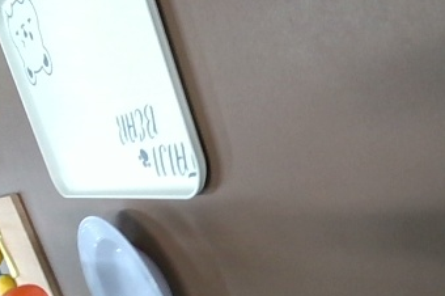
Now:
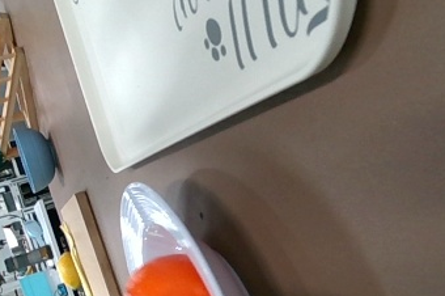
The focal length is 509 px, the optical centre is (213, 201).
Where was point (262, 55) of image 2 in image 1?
[169, 175]
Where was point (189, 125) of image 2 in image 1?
[126, 187]
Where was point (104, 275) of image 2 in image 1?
[37, 258]
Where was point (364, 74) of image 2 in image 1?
[209, 197]
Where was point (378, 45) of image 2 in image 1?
[213, 191]
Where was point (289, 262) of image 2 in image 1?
[182, 260]
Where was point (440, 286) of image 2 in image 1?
[237, 273]
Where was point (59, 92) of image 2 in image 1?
out of view
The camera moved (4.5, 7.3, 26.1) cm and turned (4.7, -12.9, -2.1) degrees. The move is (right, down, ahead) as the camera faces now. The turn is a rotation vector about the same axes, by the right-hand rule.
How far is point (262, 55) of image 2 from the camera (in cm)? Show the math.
In image 1: (169, 175)
Lens distortion: small
Without the rotation = (169, 175) rotated by (-4.7, 12.9, 2.1) degrees = (284, 217)
Disparity in y = 217 - 55 = 162 px
Pixels from centre = 217 - 201 = 16 px
Depth = (focal length * move down - pixels from centre * move ahead) / disparity = (509 * 7.3 - 16 * 26.1) / 162 = (3715.7 - 417.6) / 162 = 3298.1 / 162 = 20.4 cm
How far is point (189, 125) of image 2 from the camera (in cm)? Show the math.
In image 1: (126, 187)
Lens distortion: small
Without the rotation = (126, 187) rotated by (-4.7, 12.9, 2.1) degrees = (241, 228)
Disparity in y = 228 - 125 = 103 px
Pixels from centre = 228 - 201 = 27 px
Depth = (focal length * move down - pixels from centre * move ahead) / disparity = (509 * 7.3 - 27 * 26.1) / 103 = (3715.7 - 704.7) / 103 = 3011 / 103 = 29.2 cm
